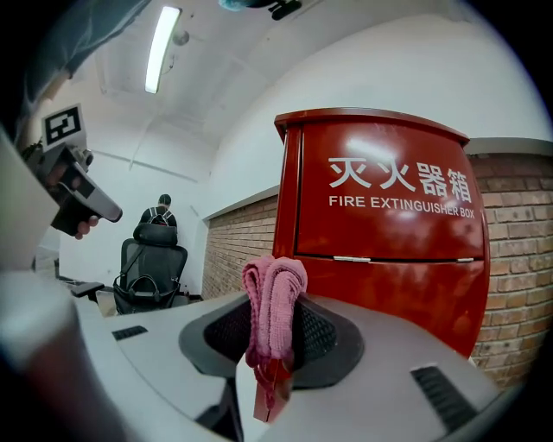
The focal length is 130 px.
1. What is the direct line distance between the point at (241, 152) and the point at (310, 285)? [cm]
157.7cm
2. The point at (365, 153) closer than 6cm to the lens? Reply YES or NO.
NO
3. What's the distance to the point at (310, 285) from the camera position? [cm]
12.4cm
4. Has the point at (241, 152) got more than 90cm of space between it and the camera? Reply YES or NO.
YES
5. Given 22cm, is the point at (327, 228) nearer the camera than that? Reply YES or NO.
YES
